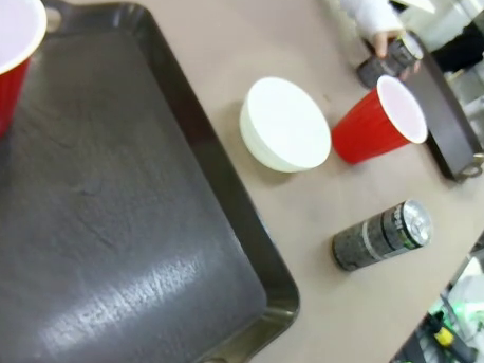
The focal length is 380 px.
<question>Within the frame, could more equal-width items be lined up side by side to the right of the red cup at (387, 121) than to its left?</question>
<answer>No.</answer>
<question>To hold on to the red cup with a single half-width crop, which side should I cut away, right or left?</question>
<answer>Left.</answer>
